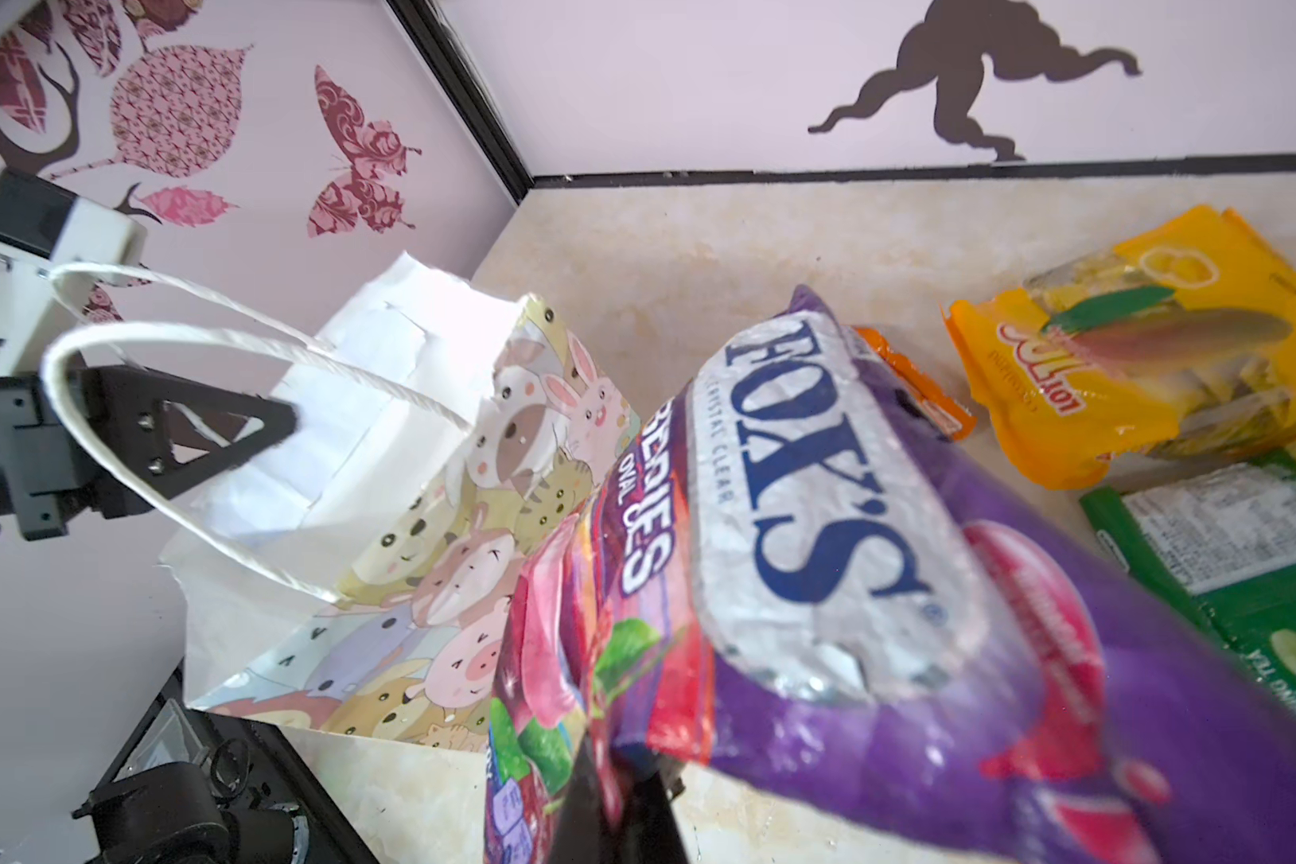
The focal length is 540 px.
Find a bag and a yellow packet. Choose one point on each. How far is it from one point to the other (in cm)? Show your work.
Bag: pixel (389, 546), depth: about 19.7 cm
Yellow packet: pixel (1173, 347), depth: about 29.5 cm
Gap across the image: about 40.1 cm
Depth gap = 29.5 - 19.7 = 9.8 cm
Total distance = sqrt(gap across the image^2 + depth gap^2) = sqrt(40.1^2 + 9.8^2) = 41.3 cm
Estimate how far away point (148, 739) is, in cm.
60.2
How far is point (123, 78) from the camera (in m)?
0.500
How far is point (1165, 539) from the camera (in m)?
0.285
